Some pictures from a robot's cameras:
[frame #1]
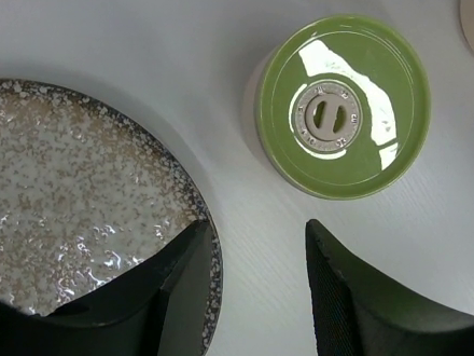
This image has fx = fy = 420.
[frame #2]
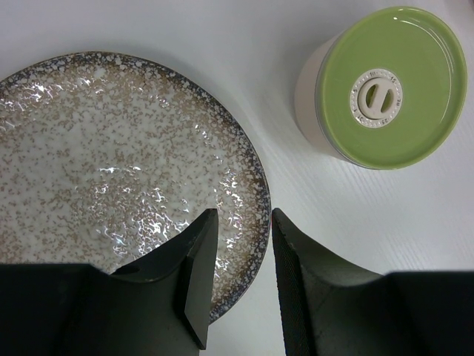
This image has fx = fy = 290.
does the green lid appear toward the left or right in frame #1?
Right
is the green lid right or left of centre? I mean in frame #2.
Right
